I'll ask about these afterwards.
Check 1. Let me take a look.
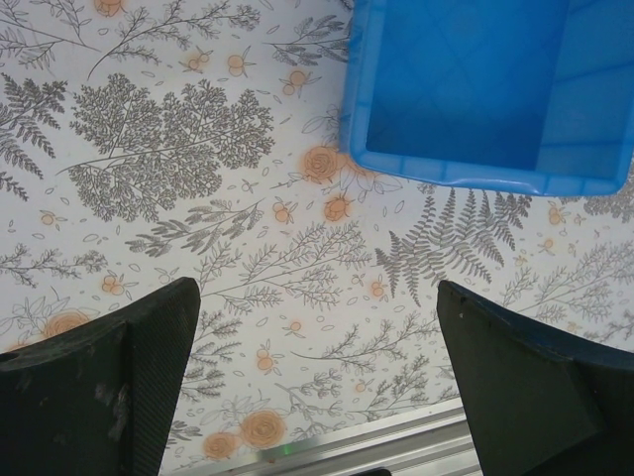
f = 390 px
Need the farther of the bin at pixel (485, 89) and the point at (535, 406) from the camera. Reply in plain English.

The bin at pixel (485, 89) is further.

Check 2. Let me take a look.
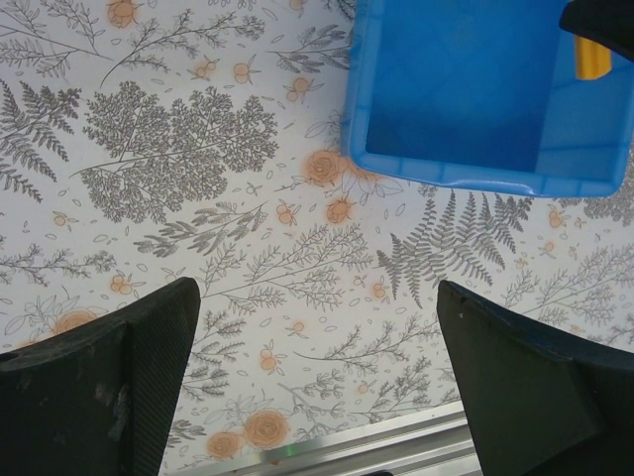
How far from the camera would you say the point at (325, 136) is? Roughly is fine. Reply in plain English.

The point at (325, 136) sits about 320 mm away.

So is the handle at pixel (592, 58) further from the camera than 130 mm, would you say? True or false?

True.

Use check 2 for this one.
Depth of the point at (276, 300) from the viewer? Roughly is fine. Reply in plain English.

The depth is 338 mm.

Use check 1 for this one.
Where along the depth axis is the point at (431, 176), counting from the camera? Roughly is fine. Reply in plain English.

Roughly 247 mm from the viewpoint.

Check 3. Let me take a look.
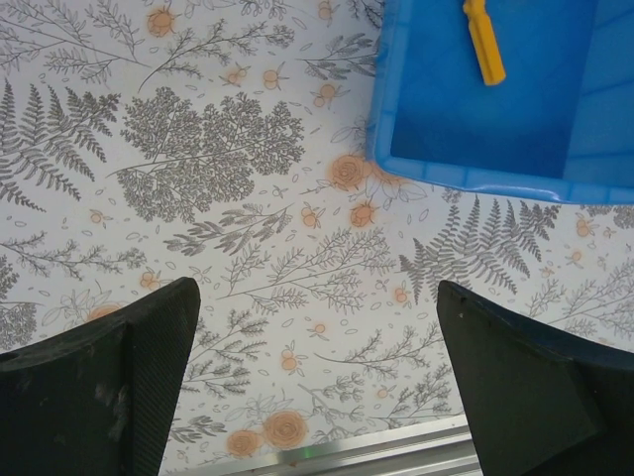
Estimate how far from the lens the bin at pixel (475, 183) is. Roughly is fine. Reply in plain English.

It's roughly 258 mm from the lens.

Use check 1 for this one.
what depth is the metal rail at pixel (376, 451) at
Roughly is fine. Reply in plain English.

That's 382 mm.

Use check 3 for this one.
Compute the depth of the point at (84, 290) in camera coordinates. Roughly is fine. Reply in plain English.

The point at (84, 290) sits about 324 mm away.

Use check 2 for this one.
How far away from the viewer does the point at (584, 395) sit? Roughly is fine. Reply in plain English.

73 mm or so.

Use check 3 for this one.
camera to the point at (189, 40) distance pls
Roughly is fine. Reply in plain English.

302 mm from the camera.

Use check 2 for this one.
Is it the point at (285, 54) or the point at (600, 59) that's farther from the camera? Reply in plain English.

the point at (285, 54)

